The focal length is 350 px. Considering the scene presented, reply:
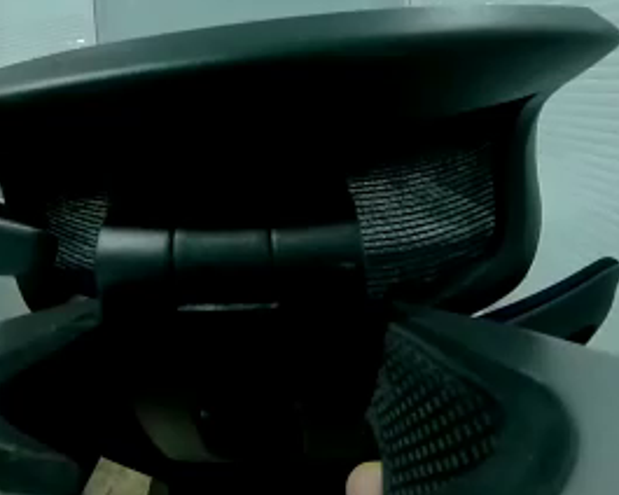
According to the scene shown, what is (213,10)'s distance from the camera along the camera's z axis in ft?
3.471

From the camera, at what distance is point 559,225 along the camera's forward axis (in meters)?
0.725

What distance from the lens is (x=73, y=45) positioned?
103.2 centimetres

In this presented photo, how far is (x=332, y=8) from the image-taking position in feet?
3.642

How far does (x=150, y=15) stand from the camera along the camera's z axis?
40.60 inches

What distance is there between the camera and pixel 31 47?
1.007 meters

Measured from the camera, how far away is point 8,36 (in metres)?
0.967

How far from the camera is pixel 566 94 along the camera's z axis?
60.5cm

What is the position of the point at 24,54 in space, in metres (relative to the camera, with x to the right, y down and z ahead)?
(-1.193, -0.733, 1.014)

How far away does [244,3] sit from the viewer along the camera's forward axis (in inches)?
41.81
